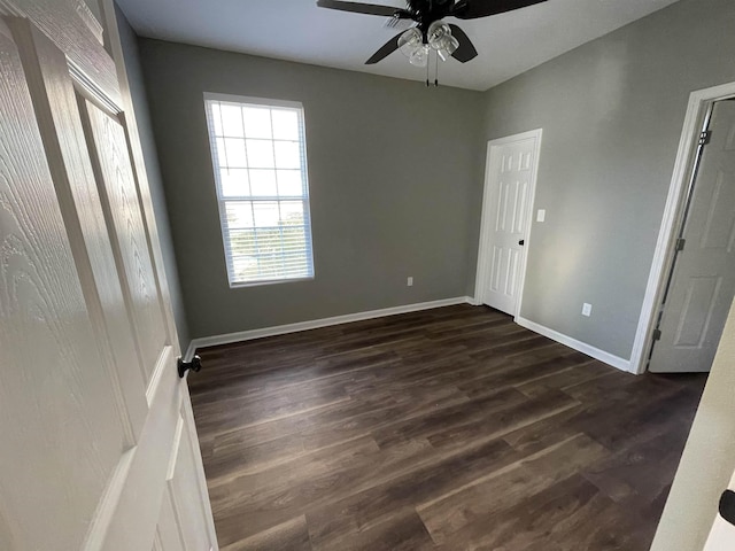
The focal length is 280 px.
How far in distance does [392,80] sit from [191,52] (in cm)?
188

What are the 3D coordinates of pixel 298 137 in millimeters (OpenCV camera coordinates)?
(-689, -1372, 2824)

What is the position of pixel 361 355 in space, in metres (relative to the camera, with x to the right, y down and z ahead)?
(-0.06, 0.76, 2.71)

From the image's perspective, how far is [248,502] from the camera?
1385 mm

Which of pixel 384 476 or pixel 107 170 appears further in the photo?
pixel 384 476

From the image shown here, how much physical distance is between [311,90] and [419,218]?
1.81 m

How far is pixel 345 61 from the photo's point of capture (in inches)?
106

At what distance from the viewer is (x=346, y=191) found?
311 centimetres

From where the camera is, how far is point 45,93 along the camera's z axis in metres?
0.36

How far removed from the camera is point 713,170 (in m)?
1.98

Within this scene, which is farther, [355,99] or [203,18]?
[355,99]

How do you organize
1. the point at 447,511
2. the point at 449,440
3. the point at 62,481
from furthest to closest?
the point at 449,440, the point at 447,511, the point at 62,481

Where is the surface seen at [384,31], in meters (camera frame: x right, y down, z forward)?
(0.13, -1.92, 2.24)

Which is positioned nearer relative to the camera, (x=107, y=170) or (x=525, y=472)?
(x=107, y=170)

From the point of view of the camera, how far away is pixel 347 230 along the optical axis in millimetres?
3225

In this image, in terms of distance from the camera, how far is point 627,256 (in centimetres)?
236

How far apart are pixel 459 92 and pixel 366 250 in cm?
219

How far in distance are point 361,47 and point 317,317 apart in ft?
8.74

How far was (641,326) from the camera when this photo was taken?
2.33 meters

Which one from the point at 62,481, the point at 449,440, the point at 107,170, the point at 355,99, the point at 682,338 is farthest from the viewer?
the point at 355,99

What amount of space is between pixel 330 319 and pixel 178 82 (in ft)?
8.61

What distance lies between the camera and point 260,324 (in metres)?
3.08

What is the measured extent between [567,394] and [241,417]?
2.38 metres
